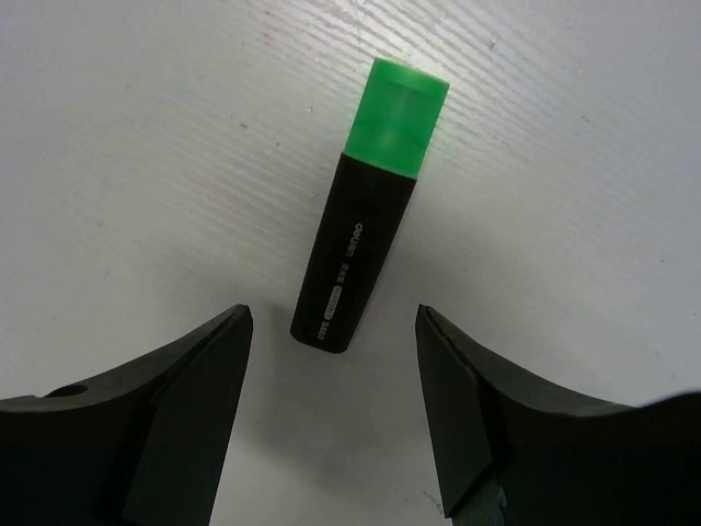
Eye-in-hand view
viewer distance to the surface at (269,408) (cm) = 18.9
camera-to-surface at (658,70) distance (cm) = 14.1
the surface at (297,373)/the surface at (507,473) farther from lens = surface at (297,373)
